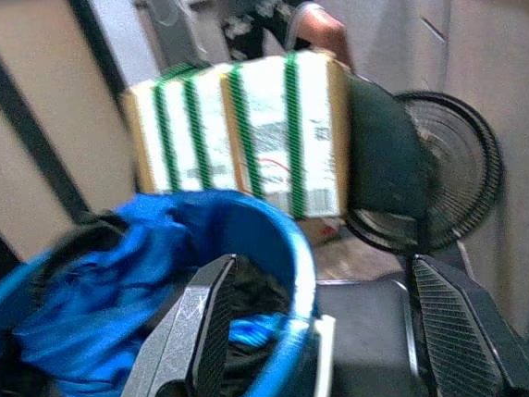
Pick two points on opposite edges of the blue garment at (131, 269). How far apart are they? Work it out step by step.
True span ≈ 21.3 cm
Edge pixels: (57, 383), (182, 193)
Span in pixels = √((182 - 57)² + (383 - 193)²) = 227 px
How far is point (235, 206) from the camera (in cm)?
40.1
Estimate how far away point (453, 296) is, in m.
0.087
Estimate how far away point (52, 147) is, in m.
0.900
